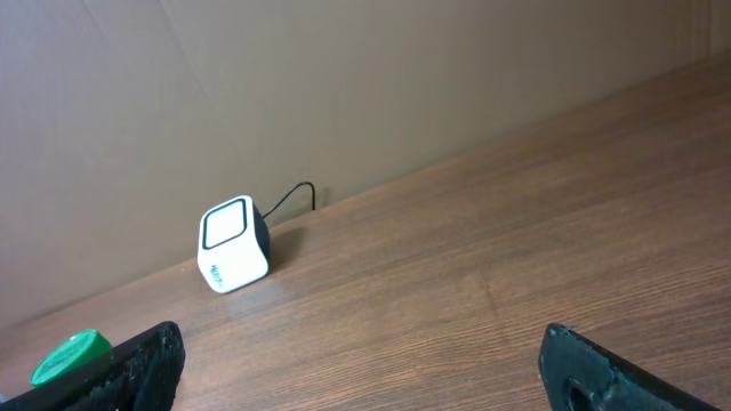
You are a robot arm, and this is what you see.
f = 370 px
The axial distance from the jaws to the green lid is 0.21 m.
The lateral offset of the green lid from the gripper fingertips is 0.28 m left.
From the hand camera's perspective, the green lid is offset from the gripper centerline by 0.21 m down.
